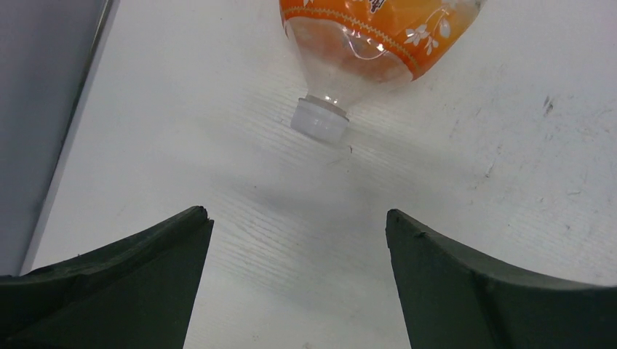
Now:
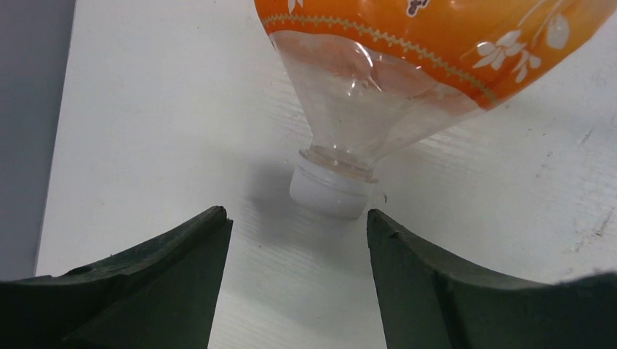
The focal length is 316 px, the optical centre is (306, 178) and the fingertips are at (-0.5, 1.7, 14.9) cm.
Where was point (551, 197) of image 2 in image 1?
[459, 151]
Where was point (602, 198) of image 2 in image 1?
[488, 152]
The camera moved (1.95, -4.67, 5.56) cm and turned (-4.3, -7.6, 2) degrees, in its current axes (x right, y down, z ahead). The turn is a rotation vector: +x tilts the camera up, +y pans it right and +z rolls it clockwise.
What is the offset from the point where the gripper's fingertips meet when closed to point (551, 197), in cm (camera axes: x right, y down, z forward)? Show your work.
In image 1: (459, 151)
Lens distortion: small
With the camera's turn undone = (459, 151) rotated by (4.3, 7.6, -2) degrees = (515, 117)
Shift in y = 117 - 197 = -80 px
Pixels from centre = 117 - 178 = -61 px
Depth = (focal length * move down - pixels from centre * move ahead) / shift = (316 * (-4.67) - (-61) * 5.56) / (-80) = (-1475.72 - (-339.16)) / (-80) = -1136.56 / (-80) = 14.2 cm
Right of the camera: about 11.2 cm
Down from the camera: about 0.9 cm
Offset = (right, down, depth) - fingertips = (11.2, 0.9, 14.2) - (-0.5, 1.7, 14.9) = (11.7, -0.8, -0.7) cm
Would the fingertips close on that exact spot? no
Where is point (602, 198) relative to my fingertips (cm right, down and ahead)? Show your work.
In image 1: (488, 152)
Lens distortion: small
With the camera's turn undone = (488, 152) rotated by (4.3, 7.6, -2) degrees = (550, 117)
Shift in y = 117 - 198 = -81 px
Pixels from centre = 117 - 178 = -61 px
Depth = (focal length * move down - pixels from centre * move ahead) / shift = (316 * (-4.67) - (-61) * 5.56) / (-81) = (-1475.72 - (-339.16)) / (-81) = -1136.56 / (-81) = 14.0 cm
Right of the camera: about 13.3 cm
Down from the camera: about 0.9 cm
Offset = (right, down, depth) - fingertips = (13.3, 0.9, 14.0) - (-0.5, 1.7, 14.9) = (13.8, -0.8, -0.9) cm
Would the fingertips close on that exact spot? no
